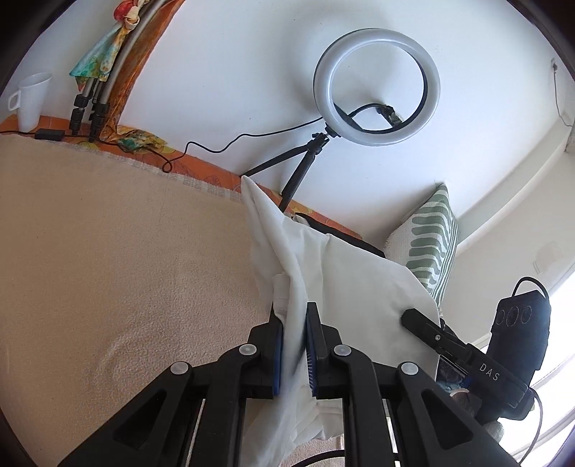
**Question:** Estimate the distance from the camera to the tan bed cover near (108, 259). Measure in mm. Answer in JSON.
**Answer:** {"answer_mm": 178}

**Question:** Which of the spot at (383, 394) or the spot at (193, 266) is the shorter distance from the camera? Answer in JSON.
**Answer:** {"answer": "spot at (383, 394)"}

**Question:** The spot at (201, 339) or the spot at (190, 191): which one is nearer the camera? Answer in JSON.
**Answer:** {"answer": "spot at (201, 339)"}

